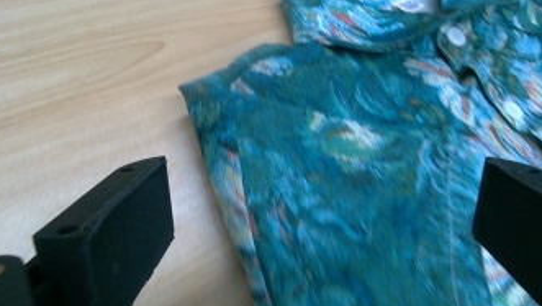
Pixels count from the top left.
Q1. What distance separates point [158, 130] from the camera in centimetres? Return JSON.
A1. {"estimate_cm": 15.6}

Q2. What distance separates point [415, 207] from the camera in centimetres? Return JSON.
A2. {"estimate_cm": 14.2}

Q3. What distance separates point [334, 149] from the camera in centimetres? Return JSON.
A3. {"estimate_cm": 14.2}

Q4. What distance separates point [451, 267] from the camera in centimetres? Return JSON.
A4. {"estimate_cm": 14.1}

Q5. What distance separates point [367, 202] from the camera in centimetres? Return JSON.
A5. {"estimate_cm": 13.3}

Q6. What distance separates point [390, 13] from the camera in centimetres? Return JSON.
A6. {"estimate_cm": 19.9}

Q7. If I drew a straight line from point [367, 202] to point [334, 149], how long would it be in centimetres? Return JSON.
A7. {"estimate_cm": 2.4}

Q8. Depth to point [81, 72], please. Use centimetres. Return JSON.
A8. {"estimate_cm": 16.3}

